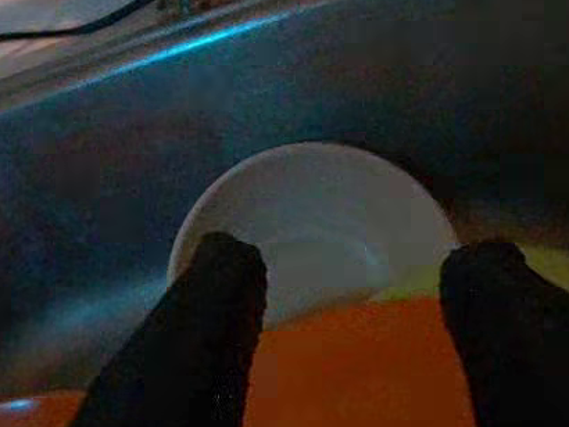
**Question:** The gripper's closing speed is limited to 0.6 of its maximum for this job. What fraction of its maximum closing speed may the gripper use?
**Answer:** The gripper may use up to 0.6 of its maximum closing speed.

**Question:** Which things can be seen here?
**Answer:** A pale round dish, an orange item, something yellow-green, a shiny metal surface and two dark gripper fingers are in view.

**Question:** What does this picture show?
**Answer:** A dim view past two dark gripper fingers shows a pale round dish in what looks like a metal sink, with orange and yellow-green items nearby.

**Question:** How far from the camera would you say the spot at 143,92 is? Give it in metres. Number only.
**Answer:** 0.331

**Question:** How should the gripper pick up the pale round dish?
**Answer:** Gently, by its rim.

